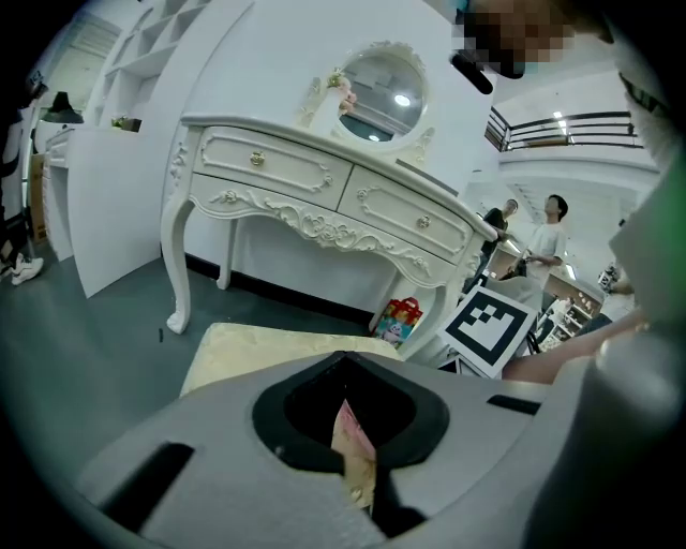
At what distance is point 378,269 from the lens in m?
0.89

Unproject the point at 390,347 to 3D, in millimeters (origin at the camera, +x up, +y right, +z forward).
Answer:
(-150, 93, 288)

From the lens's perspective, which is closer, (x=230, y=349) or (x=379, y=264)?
(x=230, y=349)

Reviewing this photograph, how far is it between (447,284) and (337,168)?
1.498 ft

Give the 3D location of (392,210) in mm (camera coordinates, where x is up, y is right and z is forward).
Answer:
(144, 120, 361)

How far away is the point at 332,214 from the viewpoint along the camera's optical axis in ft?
1.20

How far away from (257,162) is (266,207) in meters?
0.10

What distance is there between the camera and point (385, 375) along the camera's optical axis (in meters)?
0.07

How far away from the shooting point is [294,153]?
29.7 centimetres

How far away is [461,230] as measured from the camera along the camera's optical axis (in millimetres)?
364

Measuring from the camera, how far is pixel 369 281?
91.3 centimetres

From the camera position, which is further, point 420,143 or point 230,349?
point 420,143

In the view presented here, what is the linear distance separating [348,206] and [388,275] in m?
0.62

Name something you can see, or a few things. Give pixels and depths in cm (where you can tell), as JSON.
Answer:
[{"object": "round mirror", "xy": [375, 90]}, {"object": "white carved dressing table", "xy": [322, 189], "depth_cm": 34.1}]

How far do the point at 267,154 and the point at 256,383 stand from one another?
0.40 m

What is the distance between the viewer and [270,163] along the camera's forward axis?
0.30 metres

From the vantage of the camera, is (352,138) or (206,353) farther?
(352,138)

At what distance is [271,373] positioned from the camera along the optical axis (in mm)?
74
